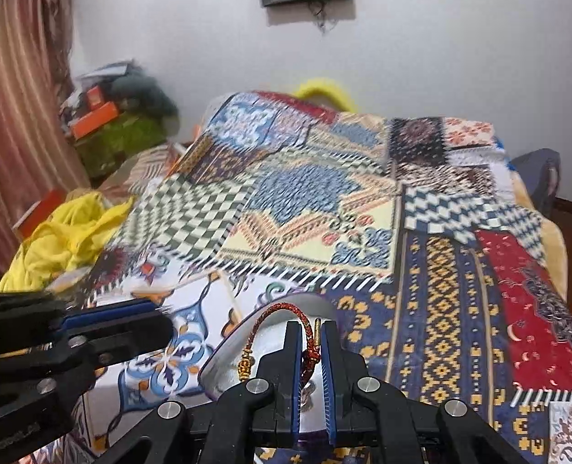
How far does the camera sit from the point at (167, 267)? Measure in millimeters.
approximately 272 millimeters
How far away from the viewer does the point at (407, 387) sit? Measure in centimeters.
approximately 14.4 centimeters
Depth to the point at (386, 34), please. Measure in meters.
approximately 0.974 meters
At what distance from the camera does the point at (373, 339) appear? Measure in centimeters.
approximately 18.0 centimeters
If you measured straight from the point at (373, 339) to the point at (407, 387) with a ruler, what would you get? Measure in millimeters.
approximately 44 millimeters
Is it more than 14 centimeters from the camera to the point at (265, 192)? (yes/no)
yes
